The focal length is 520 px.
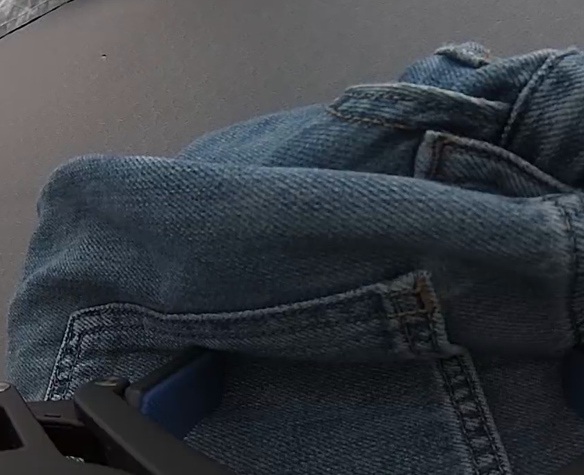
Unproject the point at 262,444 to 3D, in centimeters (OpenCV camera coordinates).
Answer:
(-1.0, 5.9, 14.0)

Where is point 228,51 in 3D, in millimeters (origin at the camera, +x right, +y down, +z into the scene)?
(-38, -101, 270)

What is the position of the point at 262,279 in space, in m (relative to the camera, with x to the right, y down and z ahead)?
(-0.007, 0.010, 0.124)

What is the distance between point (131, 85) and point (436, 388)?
0.253 meters

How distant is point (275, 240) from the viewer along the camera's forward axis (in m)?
0.119

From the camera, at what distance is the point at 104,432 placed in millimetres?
85

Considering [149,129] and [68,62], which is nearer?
[149,129]

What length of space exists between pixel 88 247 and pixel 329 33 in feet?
0.545

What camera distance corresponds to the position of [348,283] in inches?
4.76

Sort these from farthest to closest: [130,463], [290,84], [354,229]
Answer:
1. [290,84]
2. [354,229]
3. [130,463]

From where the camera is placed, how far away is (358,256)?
0.383ft

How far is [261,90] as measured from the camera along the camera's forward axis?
0.248 meters

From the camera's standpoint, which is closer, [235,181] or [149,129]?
[235,181]

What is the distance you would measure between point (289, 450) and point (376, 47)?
7.09 inches

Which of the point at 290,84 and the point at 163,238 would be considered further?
the point at 290,84

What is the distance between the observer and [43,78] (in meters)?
0.352

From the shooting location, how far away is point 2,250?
297 mm

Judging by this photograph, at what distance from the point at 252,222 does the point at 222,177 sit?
13mm

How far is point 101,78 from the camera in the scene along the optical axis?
1.029 ft

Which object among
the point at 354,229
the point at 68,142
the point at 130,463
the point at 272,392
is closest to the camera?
the point at 130,463

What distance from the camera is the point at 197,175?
0.395 ft

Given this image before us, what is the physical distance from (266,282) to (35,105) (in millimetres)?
306

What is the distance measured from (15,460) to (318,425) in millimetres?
88
